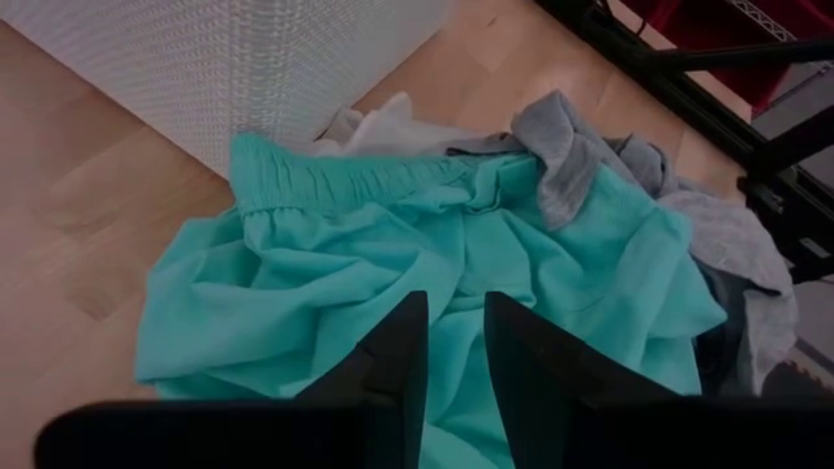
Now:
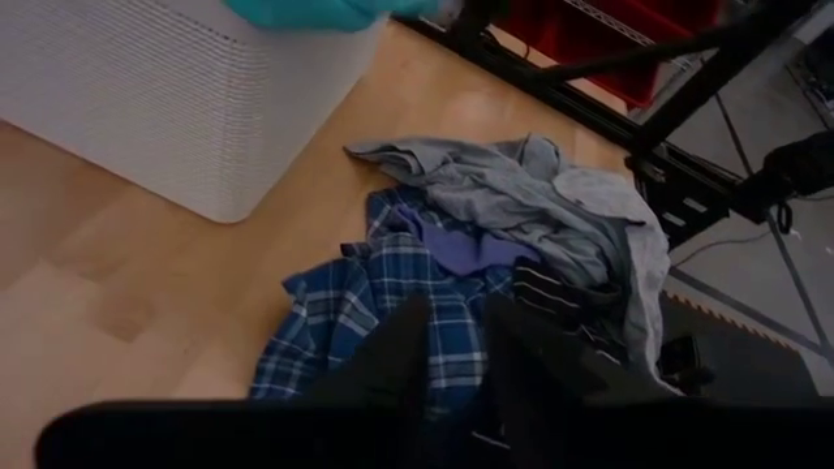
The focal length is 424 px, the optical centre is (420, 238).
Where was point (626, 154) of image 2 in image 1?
[740, 172]
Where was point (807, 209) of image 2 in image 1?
out of view
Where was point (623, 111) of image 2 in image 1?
[747, 118]
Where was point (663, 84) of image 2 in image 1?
[790, 87]
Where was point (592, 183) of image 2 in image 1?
[708, 216]
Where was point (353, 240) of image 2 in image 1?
hidden
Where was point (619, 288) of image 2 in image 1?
[713, 358]
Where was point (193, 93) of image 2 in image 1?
[191, 21]
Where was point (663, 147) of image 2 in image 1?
[793, 172]
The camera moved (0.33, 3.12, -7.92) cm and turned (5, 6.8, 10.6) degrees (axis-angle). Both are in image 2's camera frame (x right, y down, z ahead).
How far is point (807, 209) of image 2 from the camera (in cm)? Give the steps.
In image 1: out of view, so can't triangulate
Estimated depth ≈ 323.0 cm
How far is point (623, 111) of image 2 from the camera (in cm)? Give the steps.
In image 1: (747, 118)
Lens distortion: small
Corrected for the turn = (747, 118) rotated by (-5, -6.8, -10.6) degrees = (646, 117)
Parallax in x = 646 − 623 = 23 px
Pixels from centre = 646 − 420 = 226 px
Depth = (focal length × move right − pixels from centre × move ahead) / parallax = (424 × 0.33 − 226 × (-7.92)) / 23 = (139.92 − (-1789.92)) / 23 = 1929.84 / 23 = 83.9 cm
